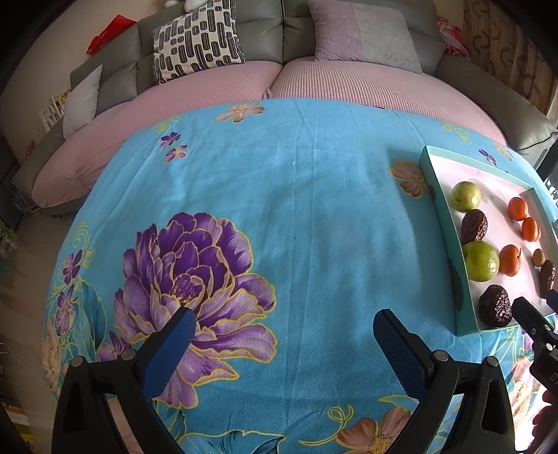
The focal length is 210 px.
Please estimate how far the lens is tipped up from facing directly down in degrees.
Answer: approx. 34°
